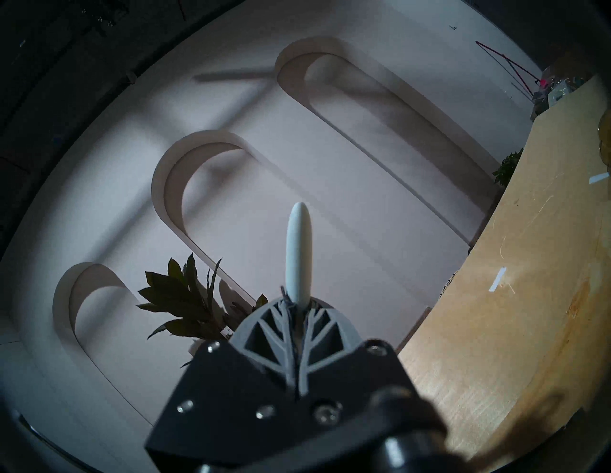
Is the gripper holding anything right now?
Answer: Yes, a slim, pale, round-tipped object is sticking up from between its fingers.
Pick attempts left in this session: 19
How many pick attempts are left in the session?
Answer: There are 19 pick attempts left.
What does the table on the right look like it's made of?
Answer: It looks like light-coloured wood, possibly plywood.
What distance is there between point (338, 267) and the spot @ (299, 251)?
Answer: 1.63m
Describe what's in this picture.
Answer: A tilted wrist-camera view shows a black and grey gripper with a pale slim object in its fingers, in front of a pale wall with arched recesses, a leafy plant and a wooden table on the right.
